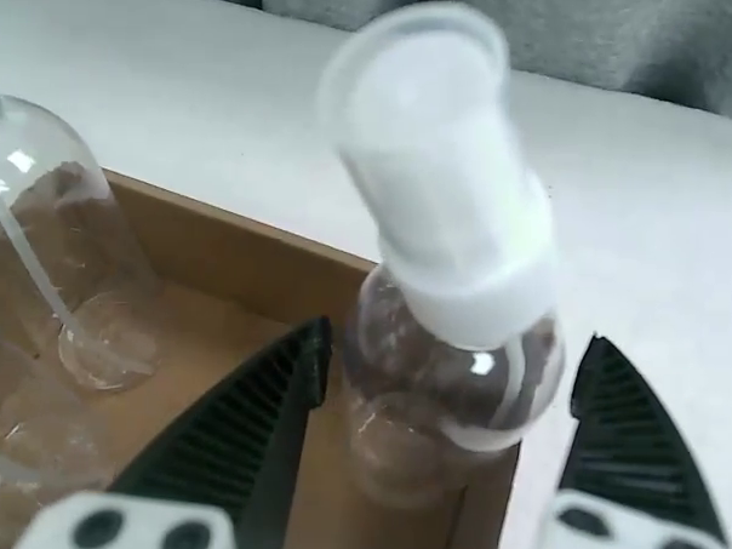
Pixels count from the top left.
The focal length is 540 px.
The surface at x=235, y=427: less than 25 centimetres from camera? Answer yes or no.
yes
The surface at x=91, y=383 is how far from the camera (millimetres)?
approximately 218 millimetres
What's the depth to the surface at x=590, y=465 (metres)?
approximately 0.083 metres
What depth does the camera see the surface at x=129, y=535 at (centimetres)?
approximately 7.1 centimetres
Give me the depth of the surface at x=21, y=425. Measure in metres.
approximately 0.206 metres
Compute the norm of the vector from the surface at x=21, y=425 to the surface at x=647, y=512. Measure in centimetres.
approximately 21.5 centimetres
